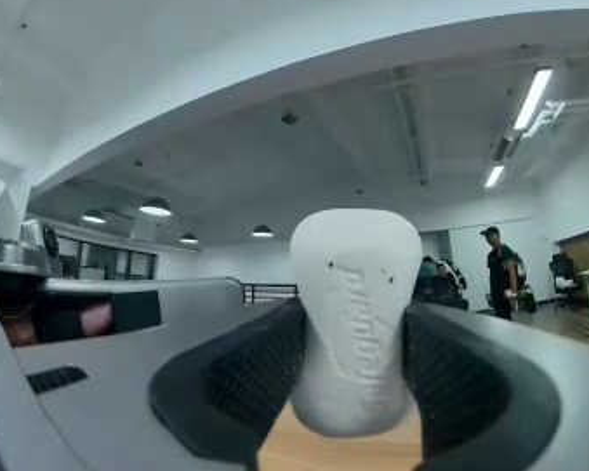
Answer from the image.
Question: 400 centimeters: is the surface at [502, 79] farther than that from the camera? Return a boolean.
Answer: False

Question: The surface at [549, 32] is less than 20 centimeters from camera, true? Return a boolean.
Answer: False

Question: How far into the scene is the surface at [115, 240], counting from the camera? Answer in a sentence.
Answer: Its depth is about 673 centimeters.

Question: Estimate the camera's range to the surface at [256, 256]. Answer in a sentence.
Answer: That's 714 centimeters.

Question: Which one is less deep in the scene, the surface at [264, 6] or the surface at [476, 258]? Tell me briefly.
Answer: The surface at [264, 6], I think.

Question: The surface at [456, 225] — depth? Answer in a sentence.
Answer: That's 518 centimeters.

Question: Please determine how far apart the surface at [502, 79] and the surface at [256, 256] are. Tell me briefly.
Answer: About 656 centimeters, straight-line.

